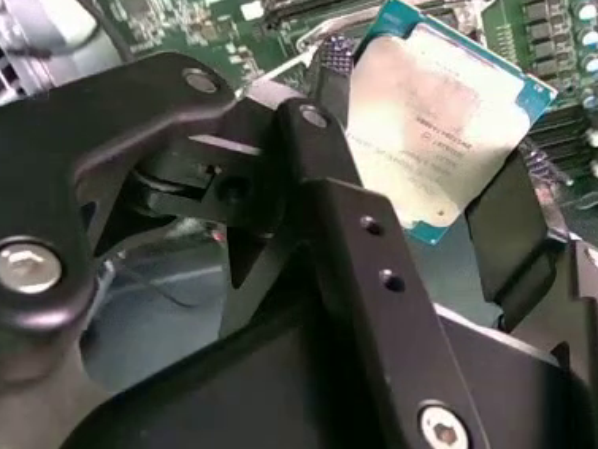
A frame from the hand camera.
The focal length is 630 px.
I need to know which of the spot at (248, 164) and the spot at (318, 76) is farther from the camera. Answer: the spot at (318, 76)
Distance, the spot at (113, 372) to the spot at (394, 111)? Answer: 27.5 centimetres
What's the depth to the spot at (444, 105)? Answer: 13.8 centimetres
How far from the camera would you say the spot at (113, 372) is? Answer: 36.3 centimetres
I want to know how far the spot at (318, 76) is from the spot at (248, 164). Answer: 3.5 centimetres
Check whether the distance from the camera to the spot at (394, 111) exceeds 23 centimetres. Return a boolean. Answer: false
